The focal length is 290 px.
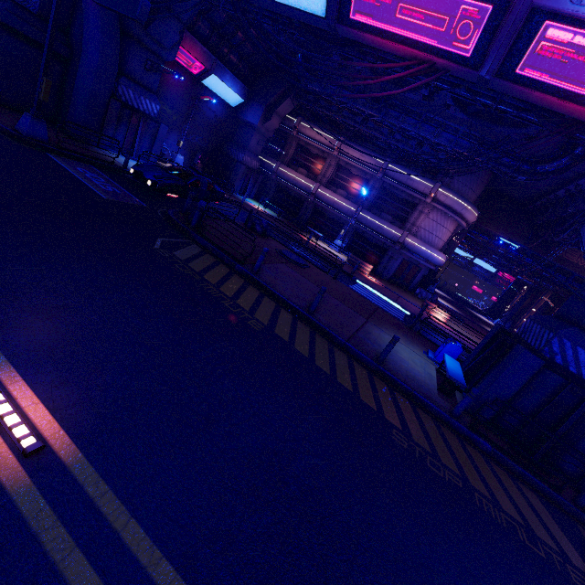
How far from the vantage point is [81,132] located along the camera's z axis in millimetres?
16062

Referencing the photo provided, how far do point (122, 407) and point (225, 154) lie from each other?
2962cm

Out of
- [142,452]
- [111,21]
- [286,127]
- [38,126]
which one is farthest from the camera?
[286,127]

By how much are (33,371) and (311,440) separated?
14.7ft

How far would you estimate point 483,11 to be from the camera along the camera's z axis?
7.08m

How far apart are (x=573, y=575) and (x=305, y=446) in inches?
236

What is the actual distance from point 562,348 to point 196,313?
10.9 metres

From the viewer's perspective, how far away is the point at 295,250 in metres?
20.2

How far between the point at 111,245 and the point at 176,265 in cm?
177

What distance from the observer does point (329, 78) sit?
21.2 m

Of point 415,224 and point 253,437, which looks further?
point 415,224

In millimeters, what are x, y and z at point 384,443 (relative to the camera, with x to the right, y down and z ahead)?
(2013, 3315, 6410)

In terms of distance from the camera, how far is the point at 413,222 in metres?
26.7

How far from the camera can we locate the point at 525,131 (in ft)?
50.4

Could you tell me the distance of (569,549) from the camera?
638cm

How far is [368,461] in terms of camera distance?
5699 mm

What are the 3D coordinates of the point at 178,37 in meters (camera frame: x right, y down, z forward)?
(-6.71, -15.01, 17.25)

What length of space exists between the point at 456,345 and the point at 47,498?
43.8 feet

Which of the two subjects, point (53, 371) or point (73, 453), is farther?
point (53, 371)

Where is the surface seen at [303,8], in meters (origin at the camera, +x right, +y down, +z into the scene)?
(0.37, -9.26, 9.54)

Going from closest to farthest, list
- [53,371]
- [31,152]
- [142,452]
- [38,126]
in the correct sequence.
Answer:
[142,452], [53,371], [31,152], [38,126]

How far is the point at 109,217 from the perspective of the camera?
9711 mm

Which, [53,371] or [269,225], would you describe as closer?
[53,371]
